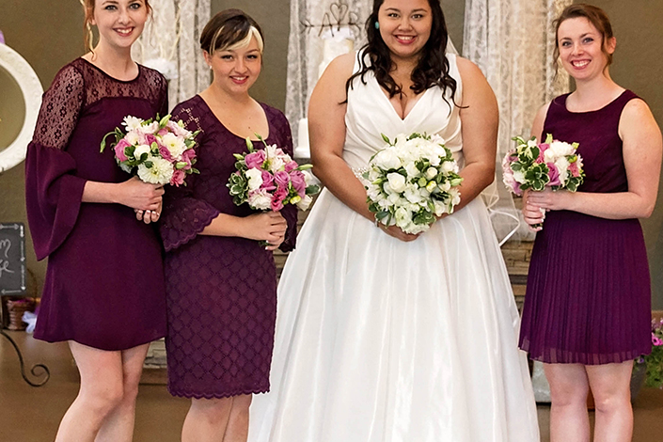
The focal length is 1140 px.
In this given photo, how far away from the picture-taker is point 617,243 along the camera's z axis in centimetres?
321

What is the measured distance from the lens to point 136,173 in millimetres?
2908

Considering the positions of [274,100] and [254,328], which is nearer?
[254,328]

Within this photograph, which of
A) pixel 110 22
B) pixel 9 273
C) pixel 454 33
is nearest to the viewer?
pixel 110 22

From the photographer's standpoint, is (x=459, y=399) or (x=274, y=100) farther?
(x=274, y=100)

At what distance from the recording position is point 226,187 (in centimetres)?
307

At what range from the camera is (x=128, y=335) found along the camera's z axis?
116 inches

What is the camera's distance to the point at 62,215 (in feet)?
9.36

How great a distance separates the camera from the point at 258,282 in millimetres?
3131

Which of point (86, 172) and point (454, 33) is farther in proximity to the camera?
point (454, 33)

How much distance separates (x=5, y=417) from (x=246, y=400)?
205cm

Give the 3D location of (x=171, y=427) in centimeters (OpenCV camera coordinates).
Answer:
(-67, 86, 474)

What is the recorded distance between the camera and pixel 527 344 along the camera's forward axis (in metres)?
3.31

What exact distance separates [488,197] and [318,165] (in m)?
2.94

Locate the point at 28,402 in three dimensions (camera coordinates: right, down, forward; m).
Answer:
(-1.36, 0.82, 5.12)

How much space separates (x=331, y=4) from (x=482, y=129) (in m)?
3.30

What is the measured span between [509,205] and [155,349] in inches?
85.1

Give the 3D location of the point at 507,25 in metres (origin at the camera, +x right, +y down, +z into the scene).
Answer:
(0.98, -1.09, 6.38)

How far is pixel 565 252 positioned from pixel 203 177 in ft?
3.44

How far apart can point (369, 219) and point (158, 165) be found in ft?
2.54

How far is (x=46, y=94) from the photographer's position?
2.94 m

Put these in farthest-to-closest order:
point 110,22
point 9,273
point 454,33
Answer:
point 454,33, point 9,273, point 110,22

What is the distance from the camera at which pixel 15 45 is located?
7113mm
